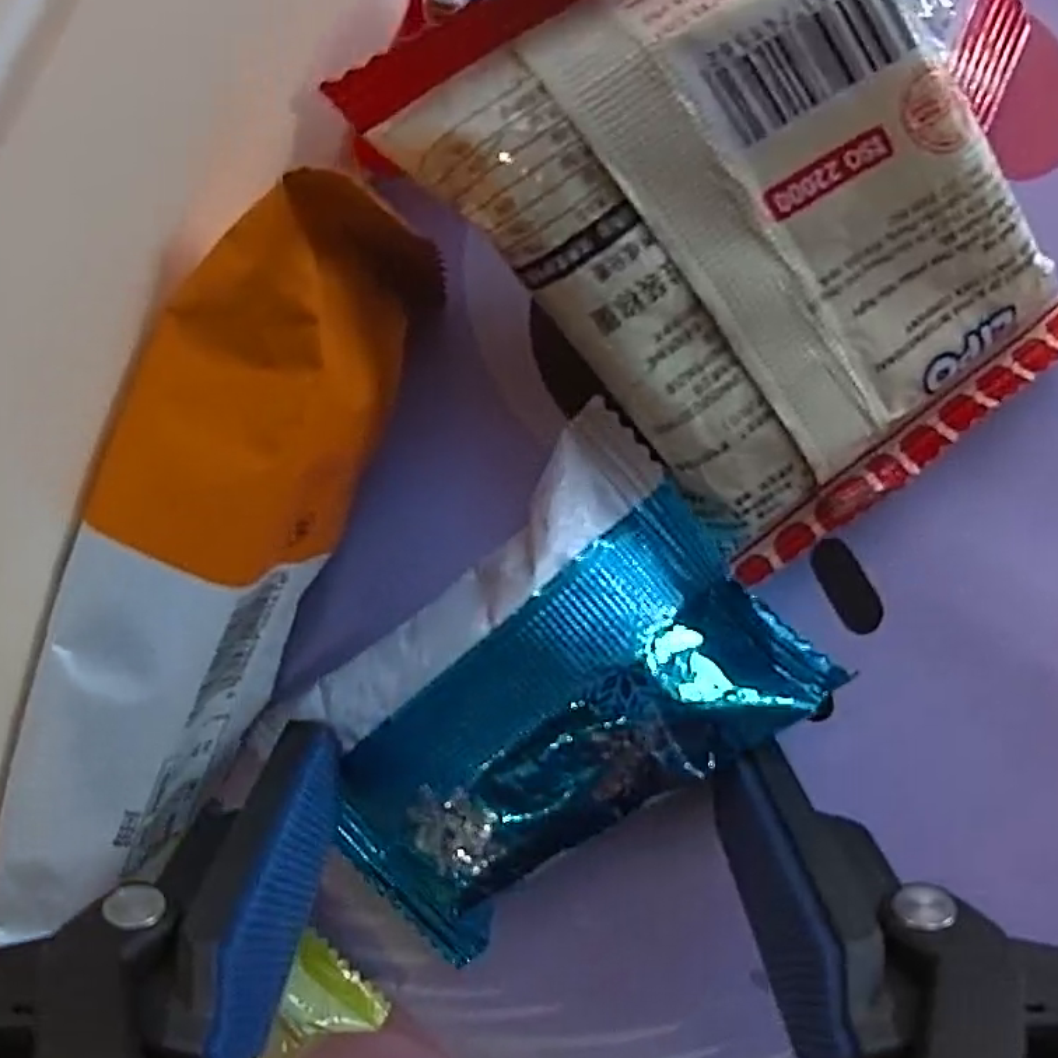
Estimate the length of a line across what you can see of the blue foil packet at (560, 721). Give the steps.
True size ≈ 3.0 cm
Edges: (485, 635), (636, 809)
Size in the image = √((636 - 485)² + (809 - 635)²) = 230 px
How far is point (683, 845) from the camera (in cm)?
11.2
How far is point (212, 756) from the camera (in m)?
0.111
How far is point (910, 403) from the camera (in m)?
0.097
